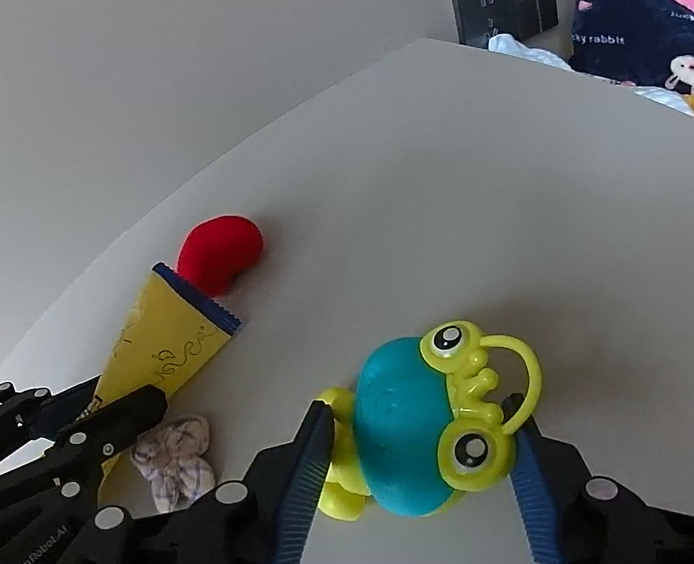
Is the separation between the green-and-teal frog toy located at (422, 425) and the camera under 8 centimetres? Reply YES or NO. NO
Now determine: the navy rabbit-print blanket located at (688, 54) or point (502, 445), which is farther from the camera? the navy rabbit-print blanket located at (688, 54)
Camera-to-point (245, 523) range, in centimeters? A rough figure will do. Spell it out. seven centimetres
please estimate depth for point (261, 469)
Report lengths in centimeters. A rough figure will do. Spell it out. nine centimetres
